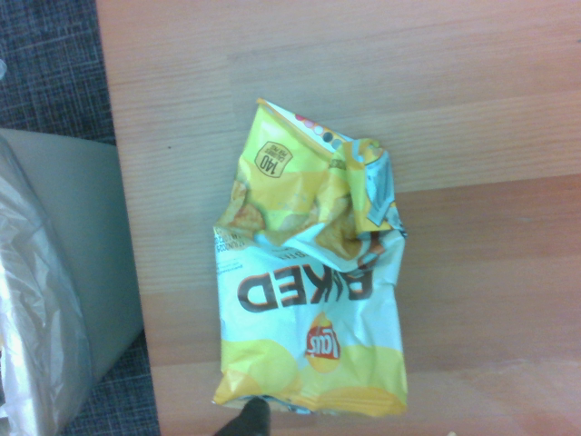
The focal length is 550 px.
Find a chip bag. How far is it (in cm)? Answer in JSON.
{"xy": [310, 310], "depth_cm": 26.5}
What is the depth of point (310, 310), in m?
0.265
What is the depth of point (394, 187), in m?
0.284
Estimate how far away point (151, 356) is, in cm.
31.1
